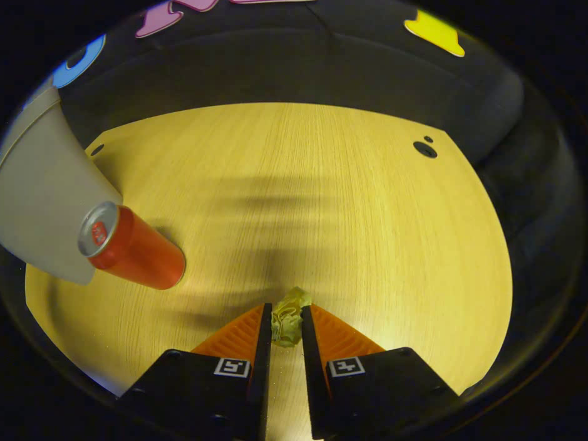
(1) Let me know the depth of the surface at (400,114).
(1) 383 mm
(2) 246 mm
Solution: 1
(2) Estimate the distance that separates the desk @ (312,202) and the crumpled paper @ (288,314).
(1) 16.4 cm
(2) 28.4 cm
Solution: 1
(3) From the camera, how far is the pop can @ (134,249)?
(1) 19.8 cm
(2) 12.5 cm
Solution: 2
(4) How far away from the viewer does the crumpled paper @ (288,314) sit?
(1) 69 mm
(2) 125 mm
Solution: 2
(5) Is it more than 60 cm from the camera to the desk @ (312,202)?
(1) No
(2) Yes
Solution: 1
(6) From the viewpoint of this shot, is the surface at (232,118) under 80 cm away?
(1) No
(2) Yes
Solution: 2
